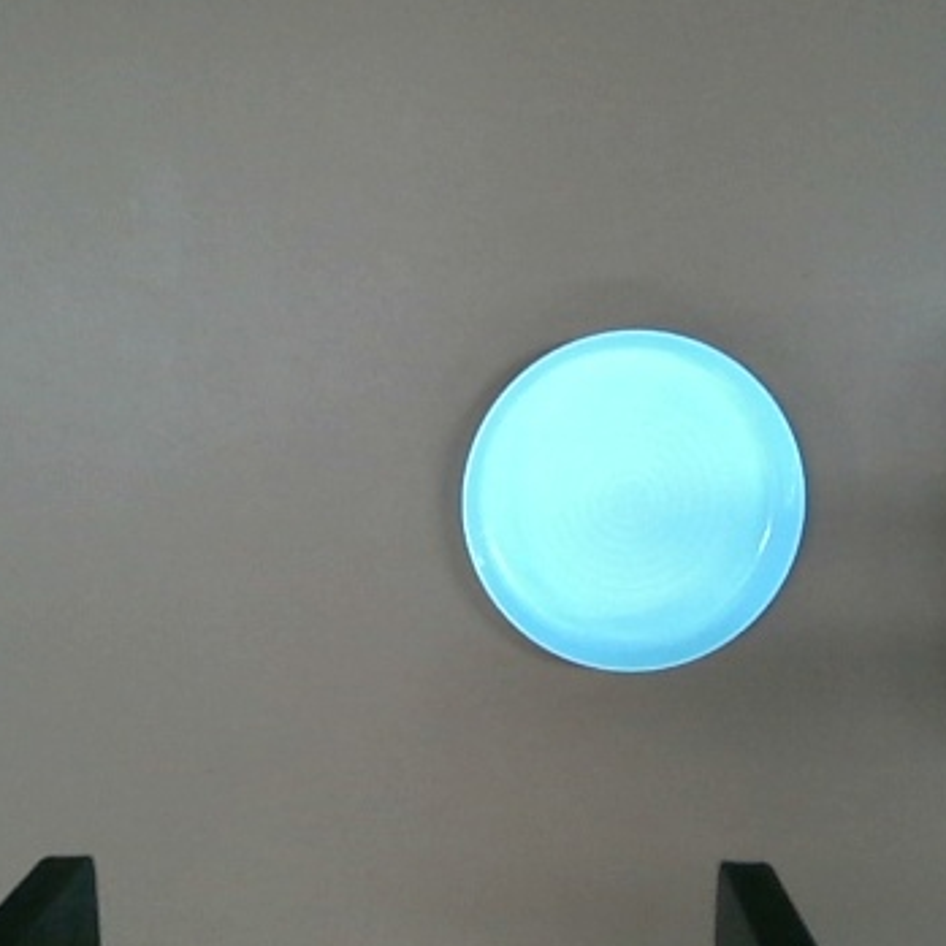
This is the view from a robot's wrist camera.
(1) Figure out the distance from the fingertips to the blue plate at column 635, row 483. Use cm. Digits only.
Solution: 44.0
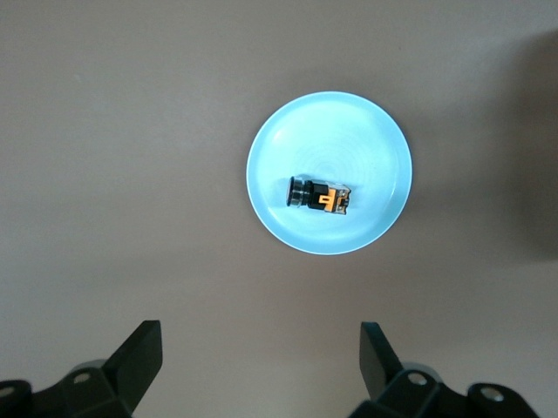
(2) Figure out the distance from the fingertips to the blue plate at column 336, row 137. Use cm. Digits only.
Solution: 27.6
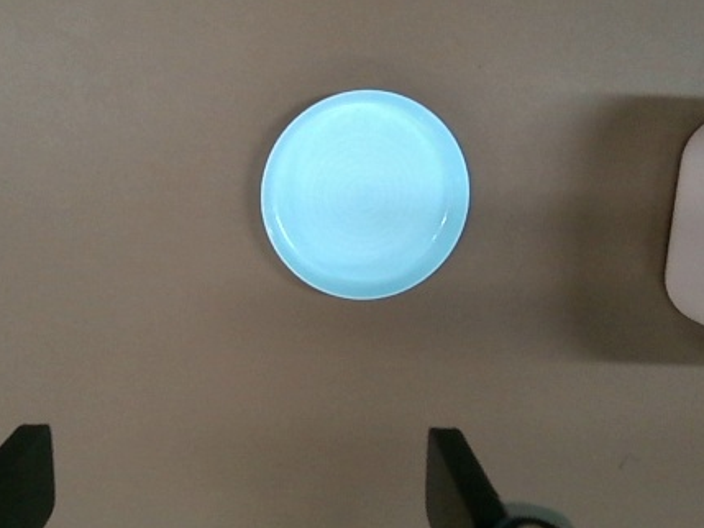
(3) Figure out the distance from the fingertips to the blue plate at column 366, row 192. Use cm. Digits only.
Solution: 43.2
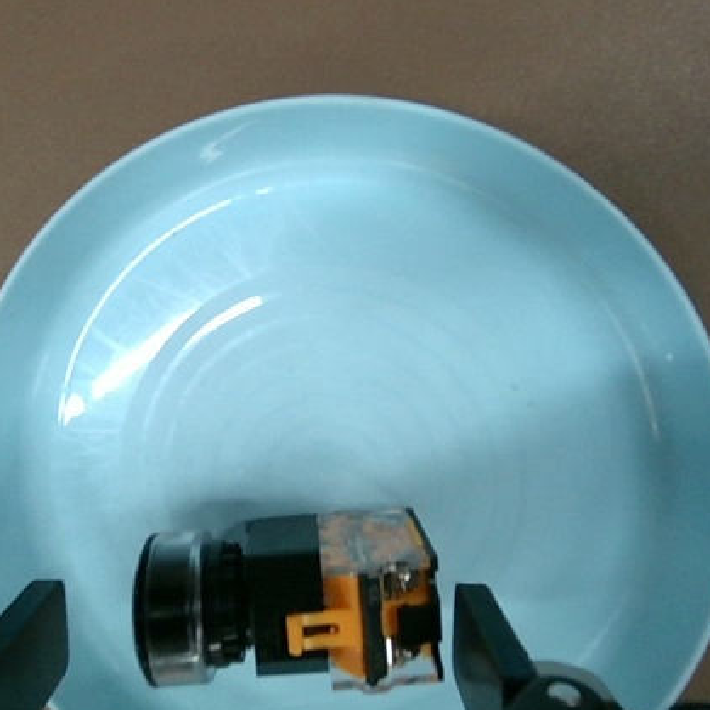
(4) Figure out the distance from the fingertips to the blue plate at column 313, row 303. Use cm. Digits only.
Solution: 8.0
